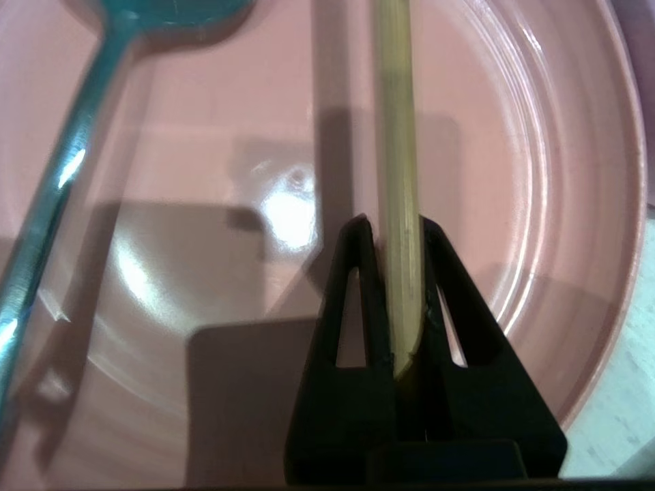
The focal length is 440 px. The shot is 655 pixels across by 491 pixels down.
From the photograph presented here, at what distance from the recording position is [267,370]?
131 millimetres

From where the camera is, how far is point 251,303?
5.31 inches

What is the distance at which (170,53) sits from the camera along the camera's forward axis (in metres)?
0.137

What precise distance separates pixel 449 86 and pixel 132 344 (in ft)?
0.412

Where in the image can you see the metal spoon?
(38, 226)

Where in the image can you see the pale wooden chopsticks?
(394, 136)

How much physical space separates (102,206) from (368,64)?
92mm

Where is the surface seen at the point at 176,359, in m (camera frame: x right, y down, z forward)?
(-0.044, 0.033, 0.131)

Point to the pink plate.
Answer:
(535, 204)

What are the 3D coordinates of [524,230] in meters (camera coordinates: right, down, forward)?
(0.063, -0.005, 0.141)

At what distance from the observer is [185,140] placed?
137 millimetres

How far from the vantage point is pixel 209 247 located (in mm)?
136

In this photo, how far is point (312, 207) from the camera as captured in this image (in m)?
0.139

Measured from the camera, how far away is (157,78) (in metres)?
0.137

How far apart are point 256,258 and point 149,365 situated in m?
0.043

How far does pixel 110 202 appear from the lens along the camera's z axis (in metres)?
0.133

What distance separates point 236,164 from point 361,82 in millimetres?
47
